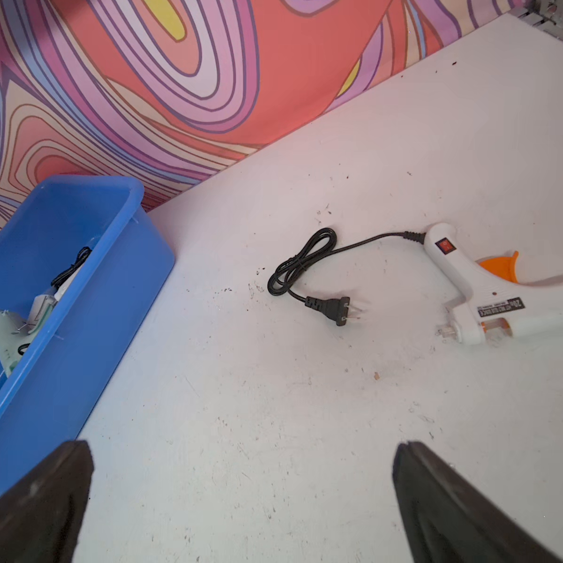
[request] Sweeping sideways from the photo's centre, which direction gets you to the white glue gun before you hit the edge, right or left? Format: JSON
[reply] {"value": "right"}
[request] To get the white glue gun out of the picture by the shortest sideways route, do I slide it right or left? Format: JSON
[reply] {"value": "right"}
